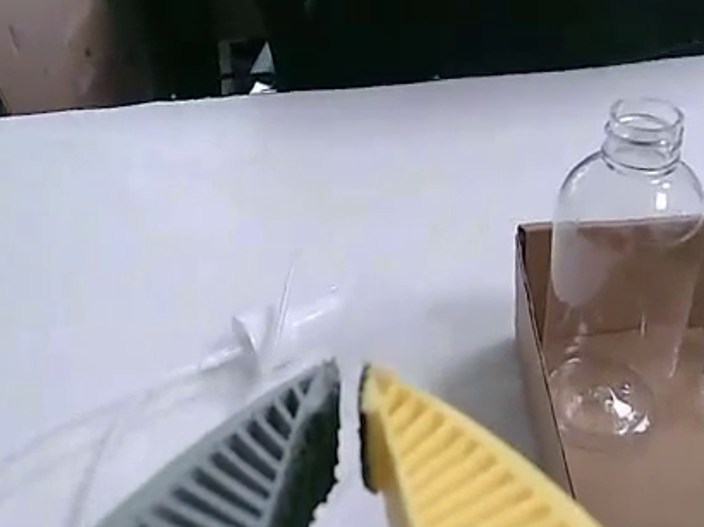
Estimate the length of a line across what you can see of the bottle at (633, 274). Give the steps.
Actual size ~ 4.1 cm
Opposite edges: (552, 262), (693, 284)
Size in pixels = sqrt((693 - 552)**2 + (284 - 262)**2) = 143 px
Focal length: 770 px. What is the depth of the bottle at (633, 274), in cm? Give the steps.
Distance from the camera = focal length * actual size / size in pixels = 770 * 4.1 / 143 = 22.1 cm
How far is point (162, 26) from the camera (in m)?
1.82
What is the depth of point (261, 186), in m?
0.40
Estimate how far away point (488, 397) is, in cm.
28.1
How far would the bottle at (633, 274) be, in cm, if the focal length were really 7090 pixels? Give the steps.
Distance from the camera = focal length * actual size / size in pixels = 7090 * 4.1 / 143 = 203.3 cm
